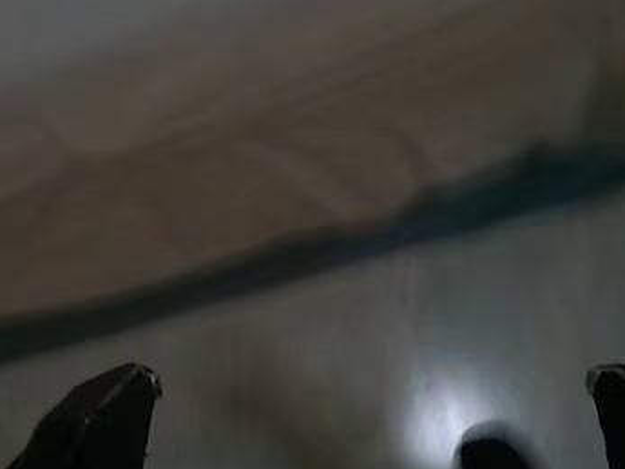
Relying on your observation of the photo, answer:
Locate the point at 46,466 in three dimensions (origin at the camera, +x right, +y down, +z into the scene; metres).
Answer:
(-0.029, 0.025, 0.078)

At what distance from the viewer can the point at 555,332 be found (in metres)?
0.685

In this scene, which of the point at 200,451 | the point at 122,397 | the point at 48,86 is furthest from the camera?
the point at 200,451

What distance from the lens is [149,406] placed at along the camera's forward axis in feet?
0.352

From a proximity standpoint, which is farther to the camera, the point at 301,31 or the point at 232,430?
the point at 232,430

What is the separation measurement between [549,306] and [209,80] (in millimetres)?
490

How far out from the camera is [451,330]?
680 mm

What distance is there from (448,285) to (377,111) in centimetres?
37.8

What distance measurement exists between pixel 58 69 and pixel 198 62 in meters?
0.051

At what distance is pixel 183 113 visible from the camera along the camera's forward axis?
305mm

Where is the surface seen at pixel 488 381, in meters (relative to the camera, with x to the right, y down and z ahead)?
(0.161, 0.135, 0.669)

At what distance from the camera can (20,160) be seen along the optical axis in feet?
0.965

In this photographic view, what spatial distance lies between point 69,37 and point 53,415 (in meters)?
0.226

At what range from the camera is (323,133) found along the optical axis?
0.339 m

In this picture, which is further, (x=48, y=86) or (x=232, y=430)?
(x=232, y=430)

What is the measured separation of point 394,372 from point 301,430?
0.325 feet

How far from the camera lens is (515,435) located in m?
0.655

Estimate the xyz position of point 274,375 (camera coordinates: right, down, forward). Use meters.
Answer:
(-0.034, 0.128, 0.663)

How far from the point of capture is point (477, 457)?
643 millimetres

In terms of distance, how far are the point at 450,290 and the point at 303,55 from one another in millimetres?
428

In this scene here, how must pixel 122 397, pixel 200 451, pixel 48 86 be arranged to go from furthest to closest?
pixel 200 451, pixel 48 86, pixel 122 397

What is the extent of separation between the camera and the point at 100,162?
0.309m
